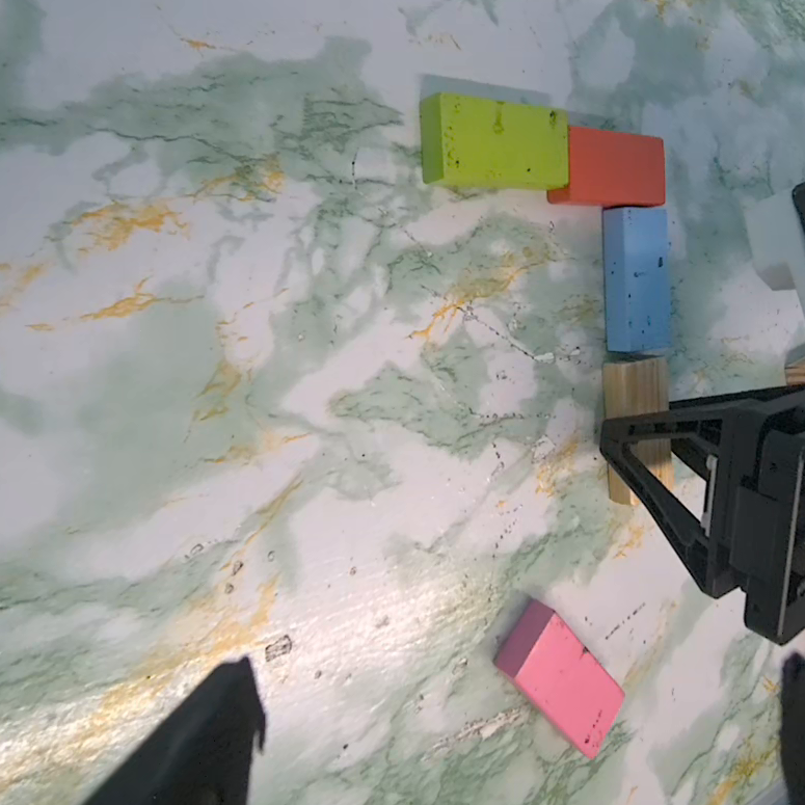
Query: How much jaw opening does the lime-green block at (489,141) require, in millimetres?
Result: I'd estimate 31 millimetres.
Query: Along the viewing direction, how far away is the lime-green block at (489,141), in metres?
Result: About 0.263 metres from the camera.
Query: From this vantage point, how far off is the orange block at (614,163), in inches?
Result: Roughly 11.9 inches.
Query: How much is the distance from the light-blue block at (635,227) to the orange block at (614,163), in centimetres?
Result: Roughly 2.9 centimetres in a straight line.
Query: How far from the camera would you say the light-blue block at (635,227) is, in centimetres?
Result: Roughly 31.3 centimetres.
